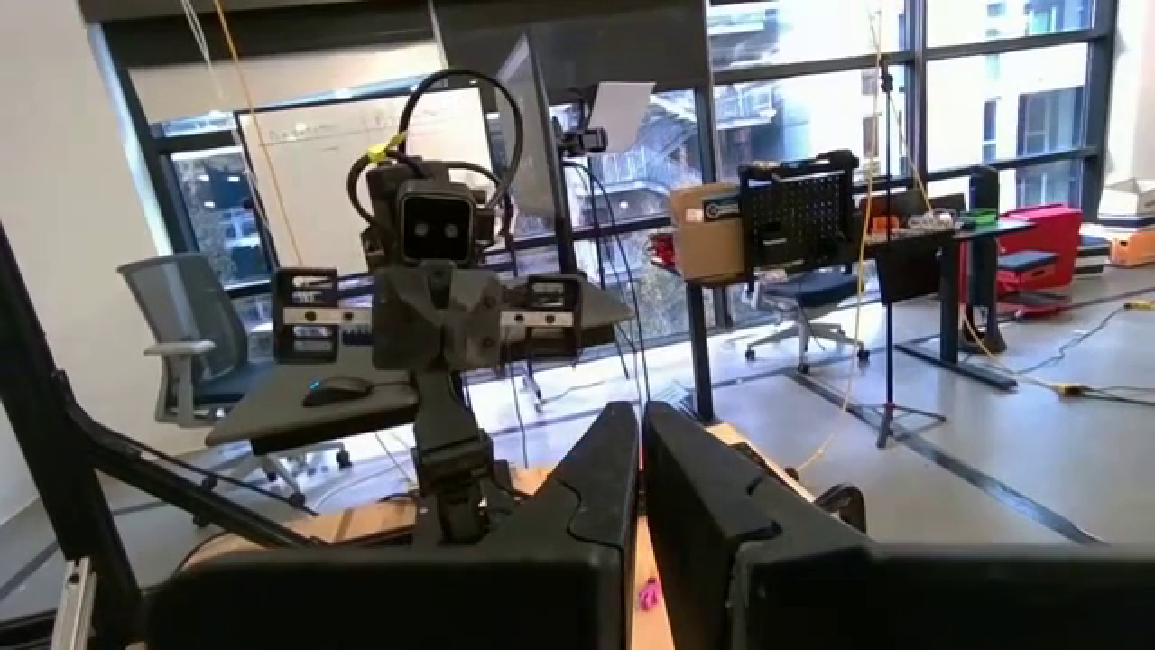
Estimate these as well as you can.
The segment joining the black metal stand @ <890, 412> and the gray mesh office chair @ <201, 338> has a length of 311 centimeters.
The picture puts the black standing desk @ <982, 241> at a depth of 308 centimeters.
